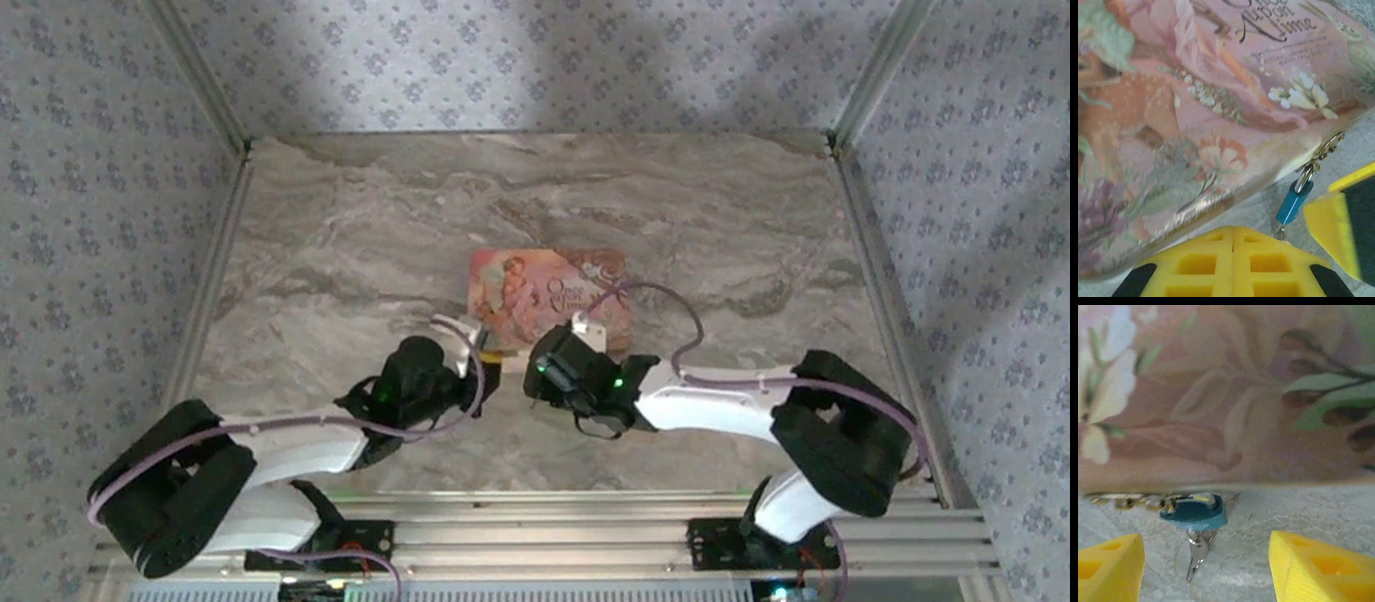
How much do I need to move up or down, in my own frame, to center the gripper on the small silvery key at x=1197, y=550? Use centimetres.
down 3.4 cm
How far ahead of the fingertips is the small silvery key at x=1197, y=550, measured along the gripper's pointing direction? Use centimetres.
~2.8 cm
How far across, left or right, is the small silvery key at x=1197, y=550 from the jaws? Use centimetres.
left 0.5 cm
